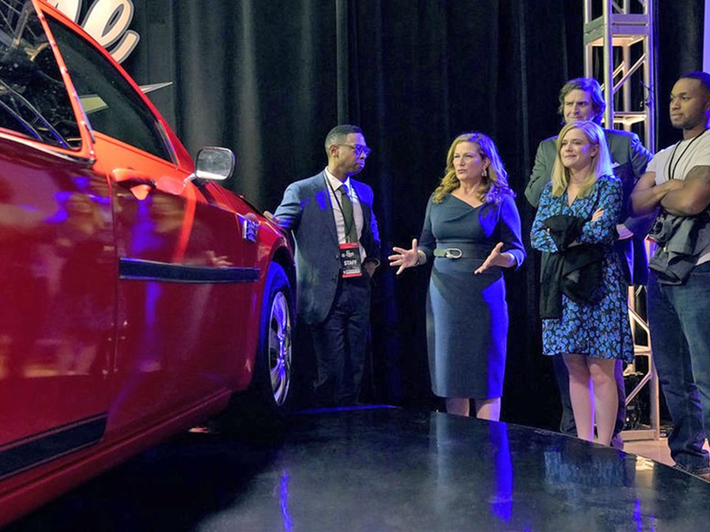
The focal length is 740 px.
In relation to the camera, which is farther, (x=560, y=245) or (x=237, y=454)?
(x=560, y=245)

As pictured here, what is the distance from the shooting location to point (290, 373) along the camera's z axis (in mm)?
2632

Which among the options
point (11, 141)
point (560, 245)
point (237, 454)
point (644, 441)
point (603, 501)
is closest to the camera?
point (11, 141)

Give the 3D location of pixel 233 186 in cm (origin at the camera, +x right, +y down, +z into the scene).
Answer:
(-74, -49, 453)

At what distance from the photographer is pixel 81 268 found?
1185 millimetres

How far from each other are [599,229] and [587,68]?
177cm

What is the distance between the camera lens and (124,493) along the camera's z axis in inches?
59.5

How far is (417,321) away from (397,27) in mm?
1875

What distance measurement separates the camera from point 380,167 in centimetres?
462

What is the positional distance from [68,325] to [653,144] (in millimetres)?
3656

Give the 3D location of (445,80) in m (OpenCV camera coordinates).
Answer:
(0.58, -1.18, 4.70)

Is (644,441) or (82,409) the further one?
(644,441)

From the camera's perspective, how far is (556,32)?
4.84 m

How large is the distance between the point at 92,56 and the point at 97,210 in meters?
0.62

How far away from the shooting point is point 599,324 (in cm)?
287

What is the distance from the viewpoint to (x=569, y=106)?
342 centimetres

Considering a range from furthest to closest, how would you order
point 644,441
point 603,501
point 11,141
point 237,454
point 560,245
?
point 644,441 → point 560,245 → point 237,454 → point 603,501 → point 11,141

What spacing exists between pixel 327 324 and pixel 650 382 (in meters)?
1.85

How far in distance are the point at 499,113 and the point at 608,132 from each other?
4.60 feet

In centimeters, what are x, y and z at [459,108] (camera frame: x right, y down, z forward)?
(68, -102, 481)

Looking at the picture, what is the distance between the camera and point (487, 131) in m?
4.80

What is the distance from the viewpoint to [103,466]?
1.32 metres

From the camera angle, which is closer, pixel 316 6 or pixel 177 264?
pixel 177 264
